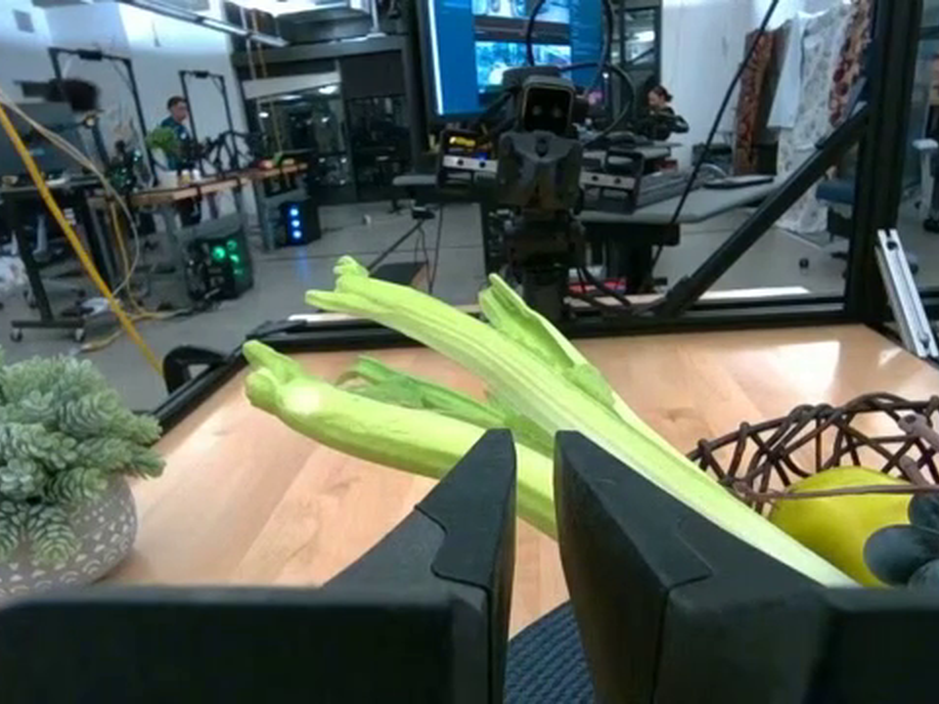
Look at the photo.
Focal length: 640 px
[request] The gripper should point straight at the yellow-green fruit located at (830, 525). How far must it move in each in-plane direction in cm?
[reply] right 10.2 cm, down 6.3 cm
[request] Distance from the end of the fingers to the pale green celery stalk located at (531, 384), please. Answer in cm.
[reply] 8.3 cm
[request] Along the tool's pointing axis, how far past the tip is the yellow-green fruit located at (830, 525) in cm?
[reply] 7.4 cm
